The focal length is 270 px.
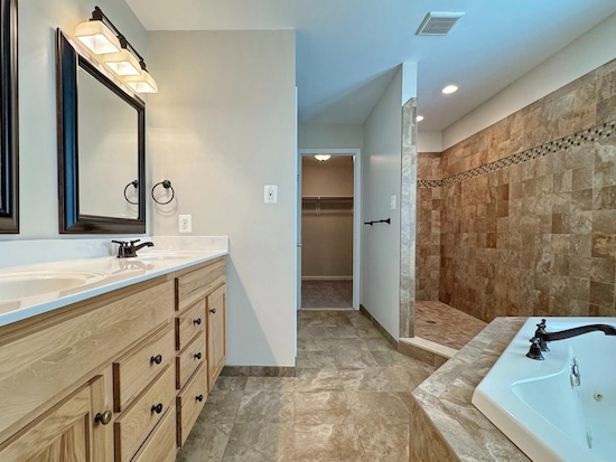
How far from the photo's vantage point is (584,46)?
204 cm

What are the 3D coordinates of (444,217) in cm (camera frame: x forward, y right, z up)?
(374, 177, 16)

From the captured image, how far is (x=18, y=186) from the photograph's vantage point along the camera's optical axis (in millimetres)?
929

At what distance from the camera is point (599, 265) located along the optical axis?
186 cm

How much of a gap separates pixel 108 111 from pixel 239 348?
167 cm

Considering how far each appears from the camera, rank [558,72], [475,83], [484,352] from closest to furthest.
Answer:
[484,352] < [558,72] < [475,83]

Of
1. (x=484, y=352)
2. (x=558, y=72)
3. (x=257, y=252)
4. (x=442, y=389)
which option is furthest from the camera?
(x=558, y=72)

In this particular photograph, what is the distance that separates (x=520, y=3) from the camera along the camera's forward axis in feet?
5.83

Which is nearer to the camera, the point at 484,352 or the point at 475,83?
the point at 484,352

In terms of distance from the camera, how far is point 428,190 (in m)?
3.79

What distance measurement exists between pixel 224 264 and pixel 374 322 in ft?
6.08

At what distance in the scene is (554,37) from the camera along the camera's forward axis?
2079 mm

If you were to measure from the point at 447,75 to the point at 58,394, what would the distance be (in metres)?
3.15

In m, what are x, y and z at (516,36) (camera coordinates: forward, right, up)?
(2.06, 1.43, 1.35)

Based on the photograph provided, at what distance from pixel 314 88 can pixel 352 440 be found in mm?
2749

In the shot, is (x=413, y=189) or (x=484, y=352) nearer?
(x=484, y=352)

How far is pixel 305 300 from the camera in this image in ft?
13.0

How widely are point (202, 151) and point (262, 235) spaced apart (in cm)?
71

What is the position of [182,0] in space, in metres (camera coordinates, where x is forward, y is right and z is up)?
(1.61, -0.76, 1.35)

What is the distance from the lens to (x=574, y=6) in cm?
181

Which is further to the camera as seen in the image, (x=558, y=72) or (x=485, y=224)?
(x=485, y=224)

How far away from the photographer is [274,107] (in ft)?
6.16

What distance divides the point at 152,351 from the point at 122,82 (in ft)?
5.08
